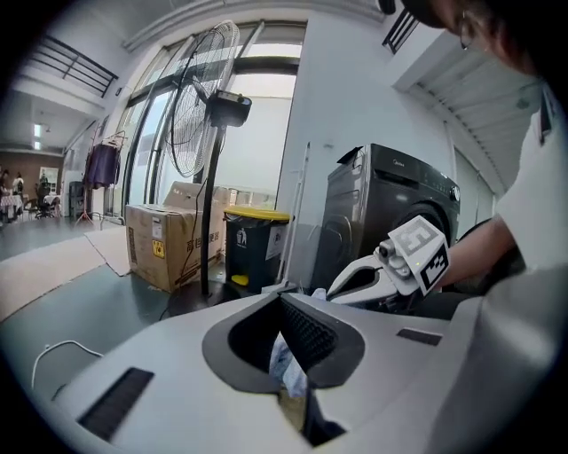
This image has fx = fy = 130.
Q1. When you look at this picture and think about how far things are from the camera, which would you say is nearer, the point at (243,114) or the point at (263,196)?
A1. The point at (243,114).

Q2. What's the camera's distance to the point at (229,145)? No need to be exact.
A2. 53 in.

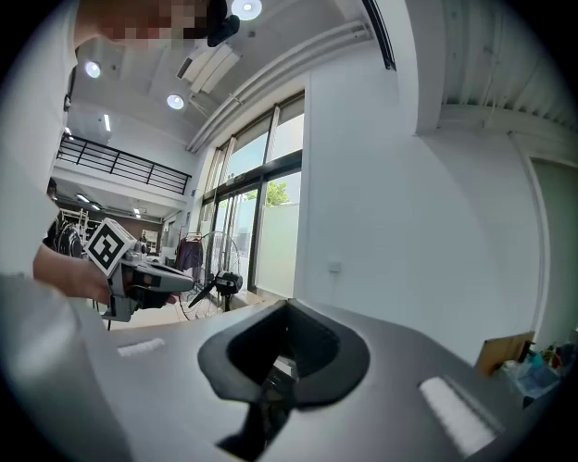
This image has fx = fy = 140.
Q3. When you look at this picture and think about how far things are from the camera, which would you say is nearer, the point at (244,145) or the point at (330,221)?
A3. The point at (330,221).

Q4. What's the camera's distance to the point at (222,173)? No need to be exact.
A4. 129 in.

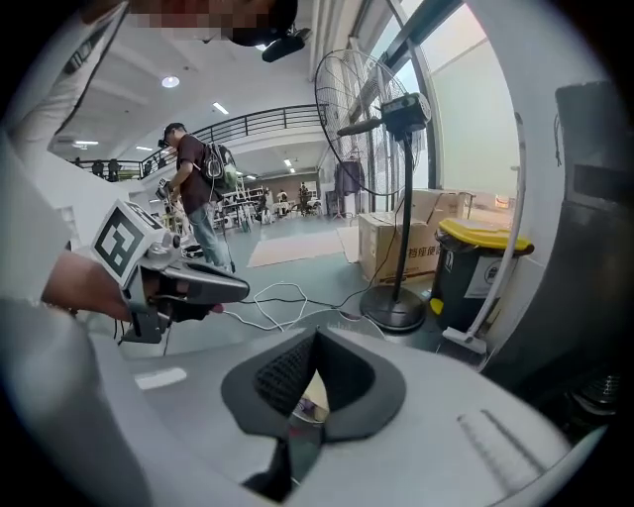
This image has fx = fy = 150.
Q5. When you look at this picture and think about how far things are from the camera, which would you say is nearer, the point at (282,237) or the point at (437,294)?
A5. The point at (437,294).

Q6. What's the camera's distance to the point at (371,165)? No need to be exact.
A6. 97 in.

